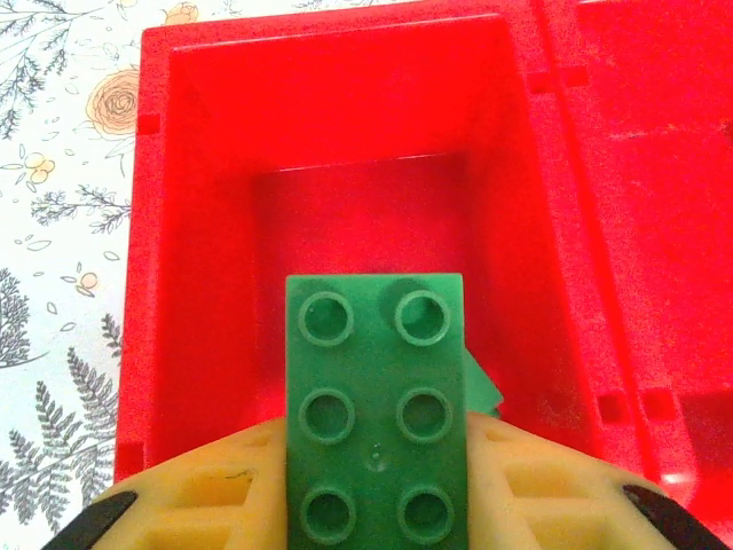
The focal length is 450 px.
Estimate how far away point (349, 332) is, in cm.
7.2
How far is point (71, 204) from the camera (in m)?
0.210
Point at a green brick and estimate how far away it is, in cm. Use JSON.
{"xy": [376, 413], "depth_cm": 7.3}
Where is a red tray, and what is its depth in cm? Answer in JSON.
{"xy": [155, 287], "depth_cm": 11.4}
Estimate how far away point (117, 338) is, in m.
0.192
